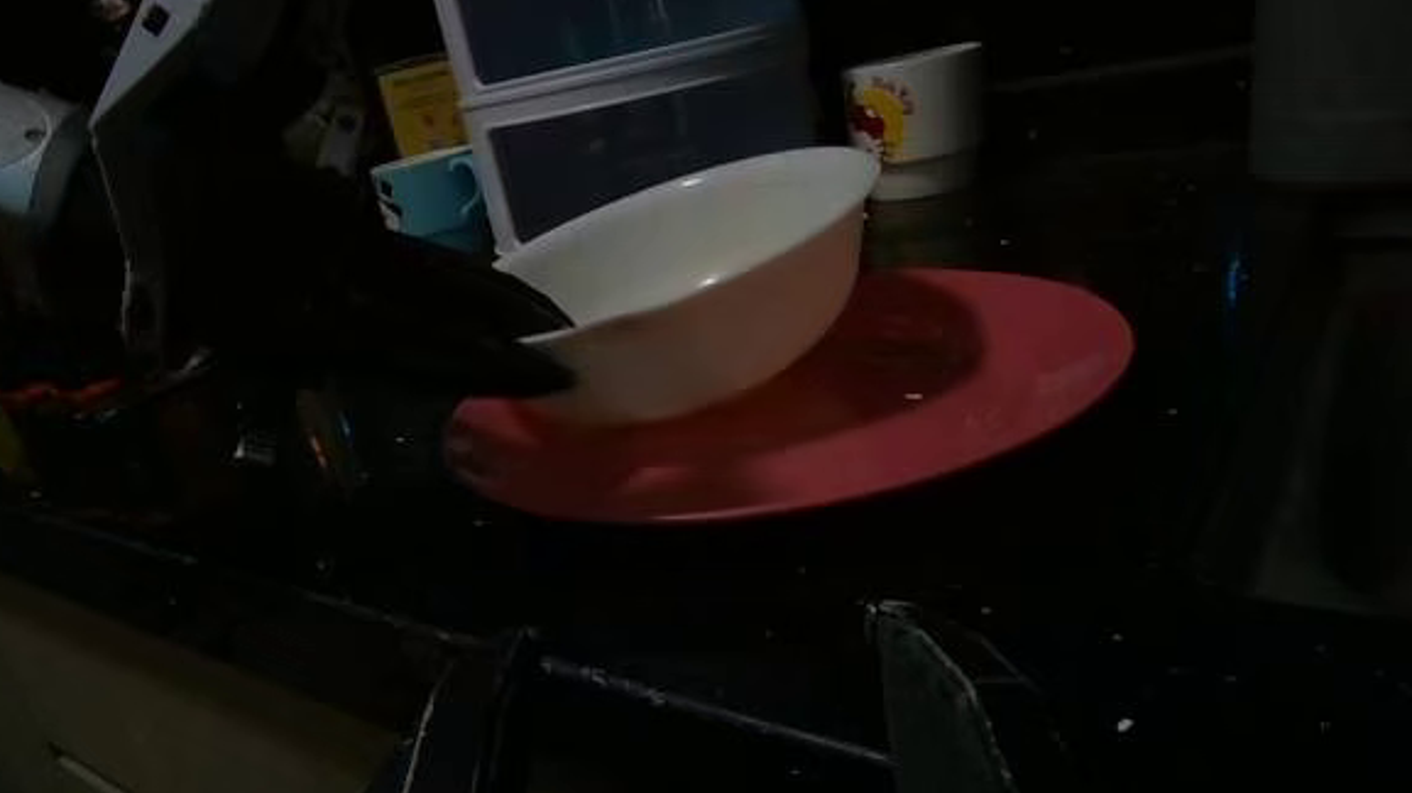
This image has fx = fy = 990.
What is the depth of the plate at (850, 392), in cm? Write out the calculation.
True size ≈ 18.1 cm
Opposite edges: (503, 501), (1115, 310)
Size in the image = √((1115 - 503)² + (501 - 310)²) = 641 px
Distance = focal length × true size / size in the image = 990 × 18.1 / 641 = 28.0 cm
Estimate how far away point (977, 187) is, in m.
0.62
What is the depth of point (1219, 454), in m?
0.25
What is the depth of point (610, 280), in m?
0.38
